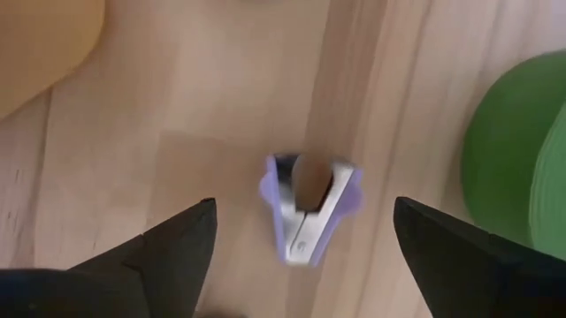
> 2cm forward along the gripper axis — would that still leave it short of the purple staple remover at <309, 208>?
yes
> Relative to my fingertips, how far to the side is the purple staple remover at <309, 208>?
right: 0.4cm
